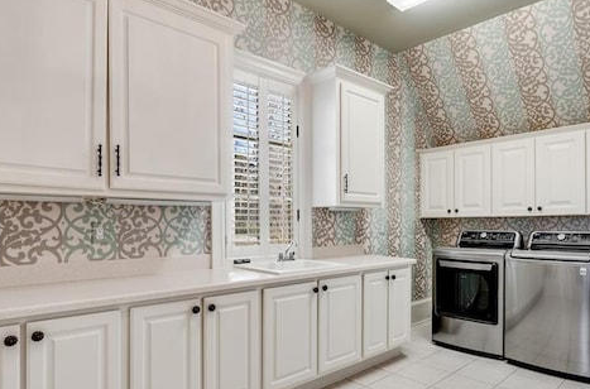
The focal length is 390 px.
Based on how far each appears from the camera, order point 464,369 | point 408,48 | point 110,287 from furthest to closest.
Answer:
point 408,48 > point 464,369 > point 110,287

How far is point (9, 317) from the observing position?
1.58m

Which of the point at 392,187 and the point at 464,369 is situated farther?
the point at 392,187

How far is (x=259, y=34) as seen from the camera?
10.3 feet

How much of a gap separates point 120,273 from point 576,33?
151 inches

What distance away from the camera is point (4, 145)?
180 centimetres

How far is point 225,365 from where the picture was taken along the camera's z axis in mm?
2131

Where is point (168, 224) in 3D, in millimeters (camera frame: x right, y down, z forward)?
(-804, 199, 2599)

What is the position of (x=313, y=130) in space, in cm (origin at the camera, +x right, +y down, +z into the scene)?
(18, -55, 343)

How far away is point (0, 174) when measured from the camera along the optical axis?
179cm

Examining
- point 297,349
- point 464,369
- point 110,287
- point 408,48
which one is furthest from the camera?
point 408,48

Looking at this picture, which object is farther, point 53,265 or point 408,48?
point 408,48

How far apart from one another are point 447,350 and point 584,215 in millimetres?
1788

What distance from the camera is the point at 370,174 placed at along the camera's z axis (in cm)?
346

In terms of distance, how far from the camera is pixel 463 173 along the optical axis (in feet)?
13.4

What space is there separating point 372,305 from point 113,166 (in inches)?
79.9

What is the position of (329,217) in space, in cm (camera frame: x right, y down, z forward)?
(33, 22, 359)

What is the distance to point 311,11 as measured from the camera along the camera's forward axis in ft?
11.5

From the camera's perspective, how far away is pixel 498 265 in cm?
322

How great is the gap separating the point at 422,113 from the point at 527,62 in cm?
126

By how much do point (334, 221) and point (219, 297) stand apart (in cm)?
171

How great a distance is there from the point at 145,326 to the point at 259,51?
219 centimetres

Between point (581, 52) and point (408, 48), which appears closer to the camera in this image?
point (581, 52)
